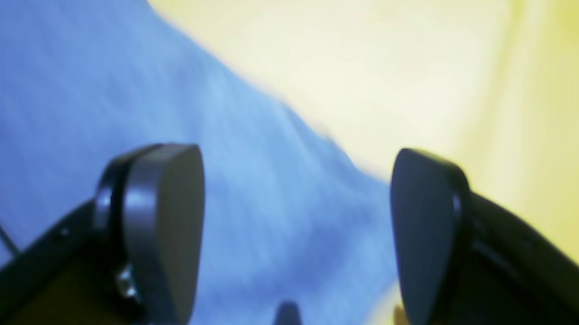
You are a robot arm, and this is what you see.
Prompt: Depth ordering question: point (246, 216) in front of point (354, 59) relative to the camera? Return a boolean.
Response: True

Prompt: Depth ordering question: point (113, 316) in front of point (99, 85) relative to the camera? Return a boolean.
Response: True

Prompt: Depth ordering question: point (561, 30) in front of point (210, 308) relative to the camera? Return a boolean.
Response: False

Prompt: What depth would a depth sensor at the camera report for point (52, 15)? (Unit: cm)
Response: 30.9 centimeters.

